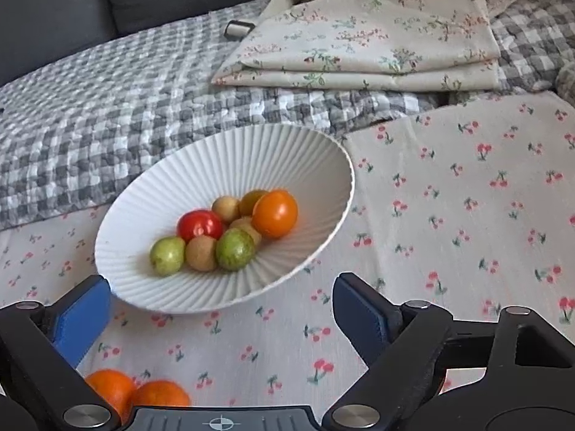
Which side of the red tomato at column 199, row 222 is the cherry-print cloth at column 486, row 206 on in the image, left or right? right
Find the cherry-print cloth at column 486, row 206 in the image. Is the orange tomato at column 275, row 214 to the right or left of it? left
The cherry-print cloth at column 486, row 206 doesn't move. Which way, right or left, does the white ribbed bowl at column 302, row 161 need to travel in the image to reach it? right
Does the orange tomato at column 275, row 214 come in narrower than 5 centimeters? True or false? true
